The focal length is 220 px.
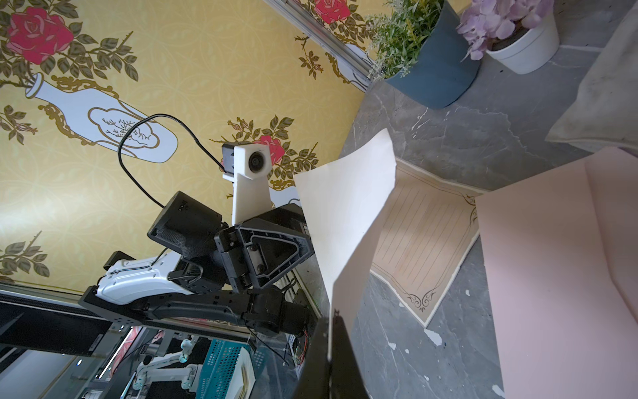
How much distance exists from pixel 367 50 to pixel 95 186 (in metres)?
0.893

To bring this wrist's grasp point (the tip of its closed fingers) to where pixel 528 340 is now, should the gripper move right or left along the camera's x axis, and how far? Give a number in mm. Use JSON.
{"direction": "right", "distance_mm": 186}

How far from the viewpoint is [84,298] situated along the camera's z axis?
0.380 m

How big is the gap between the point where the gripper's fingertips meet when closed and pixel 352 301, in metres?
0.024

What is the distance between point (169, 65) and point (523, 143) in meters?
0.815

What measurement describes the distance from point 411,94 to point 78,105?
79.7 centimetres

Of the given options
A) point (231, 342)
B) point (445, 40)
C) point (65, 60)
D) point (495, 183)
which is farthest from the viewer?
point (231, 342)

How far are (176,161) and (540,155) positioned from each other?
80.8cm

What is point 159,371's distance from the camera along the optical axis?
108.6 centimetres

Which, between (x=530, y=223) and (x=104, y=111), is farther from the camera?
(x=104, y=111)

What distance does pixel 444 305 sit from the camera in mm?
285

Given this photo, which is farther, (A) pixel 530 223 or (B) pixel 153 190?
(B) pixel 153 190

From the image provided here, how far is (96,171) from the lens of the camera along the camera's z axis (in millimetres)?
598

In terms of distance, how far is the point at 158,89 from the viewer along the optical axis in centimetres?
62.2

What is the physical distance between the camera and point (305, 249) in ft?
0.688

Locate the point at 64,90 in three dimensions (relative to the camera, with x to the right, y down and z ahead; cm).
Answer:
(-64.4, -25.4, 55.1)

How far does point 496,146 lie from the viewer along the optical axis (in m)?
0.306

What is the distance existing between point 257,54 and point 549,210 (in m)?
0.786

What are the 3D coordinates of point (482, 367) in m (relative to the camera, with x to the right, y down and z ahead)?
(0.160, 0.159, 0.228)

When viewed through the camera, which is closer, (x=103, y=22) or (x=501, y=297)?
(x=501, y=297)

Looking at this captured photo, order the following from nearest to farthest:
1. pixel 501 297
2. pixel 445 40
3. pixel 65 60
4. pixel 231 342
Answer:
pixel 501 297 → pixel 445 40 → pixel 65 60 → pixel 231 342

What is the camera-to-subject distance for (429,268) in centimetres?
32.2

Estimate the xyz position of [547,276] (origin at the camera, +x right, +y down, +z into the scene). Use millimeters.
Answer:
(211, 67, 213)

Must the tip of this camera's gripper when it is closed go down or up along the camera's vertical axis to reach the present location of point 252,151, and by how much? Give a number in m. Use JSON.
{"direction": "up", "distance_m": 0.096}

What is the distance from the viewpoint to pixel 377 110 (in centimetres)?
65.8

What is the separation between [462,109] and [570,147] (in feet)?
0.580

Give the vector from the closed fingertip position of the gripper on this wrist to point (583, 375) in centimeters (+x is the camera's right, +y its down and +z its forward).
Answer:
(20.0, 7.6, 7.8)
